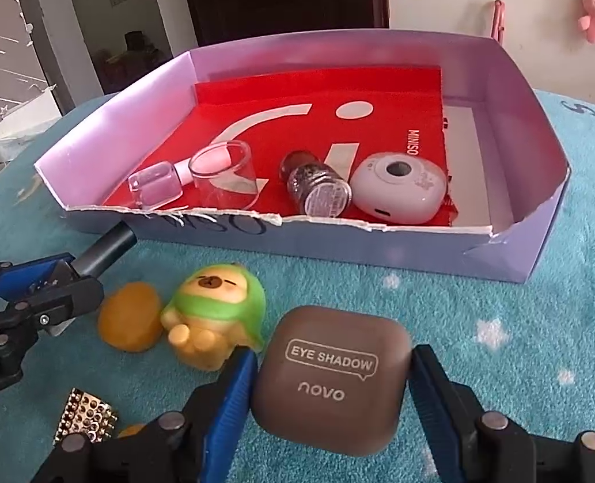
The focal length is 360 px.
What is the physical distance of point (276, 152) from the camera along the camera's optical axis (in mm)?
266

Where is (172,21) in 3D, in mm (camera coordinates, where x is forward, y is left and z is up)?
(1275, 572, 977)

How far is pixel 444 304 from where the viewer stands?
149 millimetres

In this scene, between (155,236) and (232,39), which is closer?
(155,236)

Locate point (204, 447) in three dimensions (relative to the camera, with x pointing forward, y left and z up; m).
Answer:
(0.066, 0.021, -0.044)

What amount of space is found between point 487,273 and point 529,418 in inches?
2.76

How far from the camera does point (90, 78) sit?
190.5 cm

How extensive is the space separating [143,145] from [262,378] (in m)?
0.275

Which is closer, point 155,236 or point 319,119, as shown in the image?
point 155,236

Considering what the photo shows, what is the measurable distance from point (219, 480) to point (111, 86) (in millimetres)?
4861

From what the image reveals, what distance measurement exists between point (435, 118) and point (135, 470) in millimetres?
287

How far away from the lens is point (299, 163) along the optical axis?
0.204 metres

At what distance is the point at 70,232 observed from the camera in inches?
10.03

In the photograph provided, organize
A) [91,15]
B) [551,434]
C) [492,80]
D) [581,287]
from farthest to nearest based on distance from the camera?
[91,15]
[492,80]
[581,287]
[551,434]

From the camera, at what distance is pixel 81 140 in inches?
9.44

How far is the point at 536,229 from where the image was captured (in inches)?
4.72

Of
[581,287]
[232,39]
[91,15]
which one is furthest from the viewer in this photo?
[91,15]

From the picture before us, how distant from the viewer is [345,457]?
11.1 centimetres

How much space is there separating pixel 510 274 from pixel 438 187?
0.059 metres

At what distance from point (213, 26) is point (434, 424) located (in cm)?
142.7

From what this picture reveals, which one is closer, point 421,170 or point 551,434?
point 551,434

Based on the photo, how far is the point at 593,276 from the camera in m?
0.138

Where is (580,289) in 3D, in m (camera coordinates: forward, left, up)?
(0.135, -0.142, -0.022)
